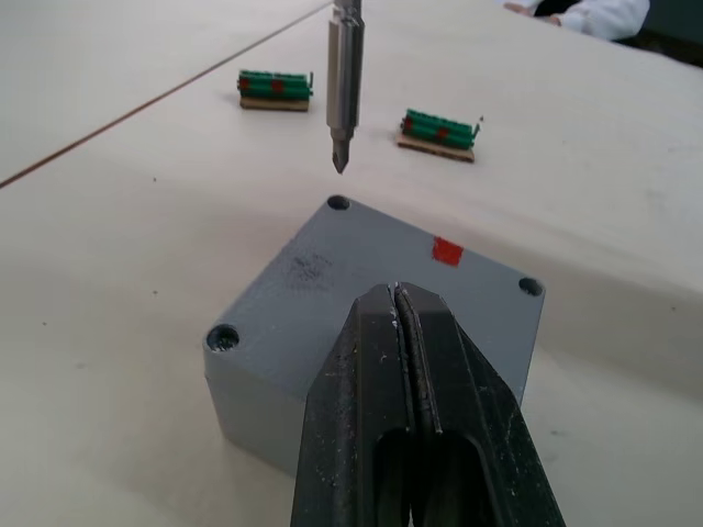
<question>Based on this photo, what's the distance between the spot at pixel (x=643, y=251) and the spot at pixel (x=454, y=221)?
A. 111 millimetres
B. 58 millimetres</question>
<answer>A</answer>
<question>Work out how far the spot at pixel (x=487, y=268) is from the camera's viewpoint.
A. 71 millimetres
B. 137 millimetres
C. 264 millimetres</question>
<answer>B</answer>
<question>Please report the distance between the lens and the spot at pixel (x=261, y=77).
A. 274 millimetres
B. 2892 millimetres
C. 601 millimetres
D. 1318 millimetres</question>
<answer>A</answer>
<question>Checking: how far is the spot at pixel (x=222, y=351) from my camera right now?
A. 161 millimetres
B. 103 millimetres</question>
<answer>B</answer>
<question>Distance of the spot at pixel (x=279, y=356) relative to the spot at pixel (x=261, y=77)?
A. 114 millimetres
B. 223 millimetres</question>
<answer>B</answer>
